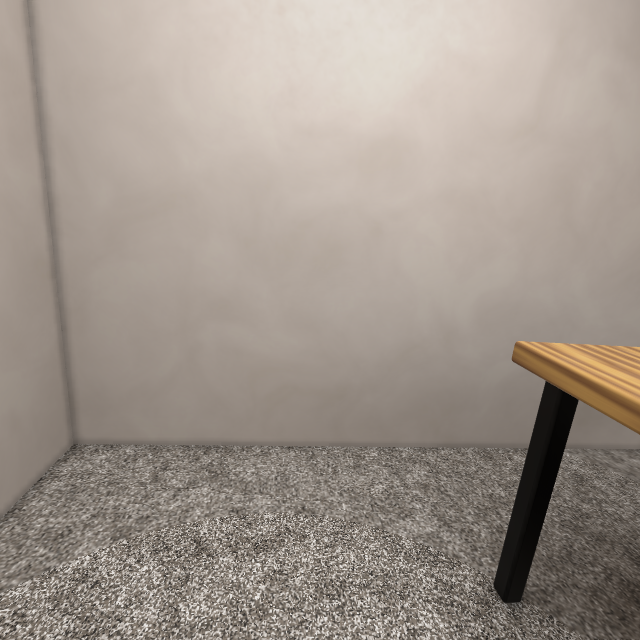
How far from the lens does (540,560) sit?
45.80 inches

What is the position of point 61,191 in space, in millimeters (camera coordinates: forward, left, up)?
(1298, 966, 480)

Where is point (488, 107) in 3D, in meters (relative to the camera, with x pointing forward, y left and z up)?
(1.377, -0.668, 0.843)

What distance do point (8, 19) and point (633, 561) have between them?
8.851 feet

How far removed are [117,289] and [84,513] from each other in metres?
0.818

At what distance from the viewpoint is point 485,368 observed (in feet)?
5.480

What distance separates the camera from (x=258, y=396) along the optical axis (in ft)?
5.204

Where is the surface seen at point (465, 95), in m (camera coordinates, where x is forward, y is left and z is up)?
(1.357, -0.569, 0.878)

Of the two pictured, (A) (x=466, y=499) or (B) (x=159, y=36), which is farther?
(A) (x=466, y=499)

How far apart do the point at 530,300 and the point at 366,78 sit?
46.53 inches

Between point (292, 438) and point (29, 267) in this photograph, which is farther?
point (292, 438)

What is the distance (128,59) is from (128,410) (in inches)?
53.74

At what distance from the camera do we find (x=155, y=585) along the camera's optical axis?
38.68 inches

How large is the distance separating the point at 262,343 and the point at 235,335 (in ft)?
0.397

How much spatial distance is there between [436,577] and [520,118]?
1702 mm

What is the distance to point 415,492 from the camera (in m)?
1.430

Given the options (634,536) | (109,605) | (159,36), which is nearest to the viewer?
(109,605)

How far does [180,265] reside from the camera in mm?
1407

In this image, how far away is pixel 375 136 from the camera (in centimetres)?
136.1

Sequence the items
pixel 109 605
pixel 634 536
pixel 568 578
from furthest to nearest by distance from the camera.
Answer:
pixel 634 536
pixel 568 578
pixel 109 605

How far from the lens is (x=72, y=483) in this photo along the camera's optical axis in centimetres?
132.7

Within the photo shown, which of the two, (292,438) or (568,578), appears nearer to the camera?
(568,578)

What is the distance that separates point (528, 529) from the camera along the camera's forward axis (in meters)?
0.944
